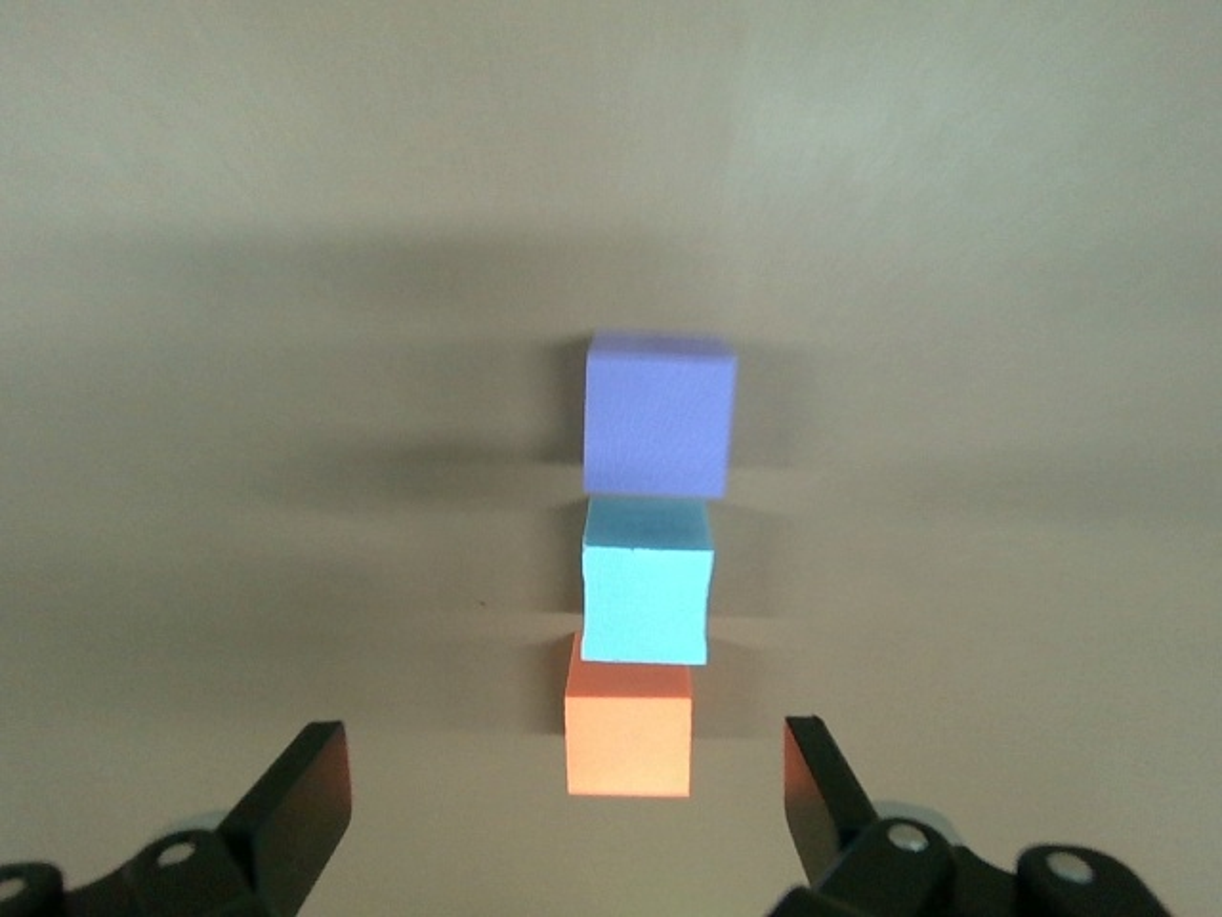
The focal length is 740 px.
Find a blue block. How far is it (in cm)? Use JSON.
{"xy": [659, 390], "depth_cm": 29.6}
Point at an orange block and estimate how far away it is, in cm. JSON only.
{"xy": [625, 707], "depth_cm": 35.5}
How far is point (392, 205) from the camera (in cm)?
33.4
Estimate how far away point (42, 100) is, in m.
0.32
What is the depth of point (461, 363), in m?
0.36
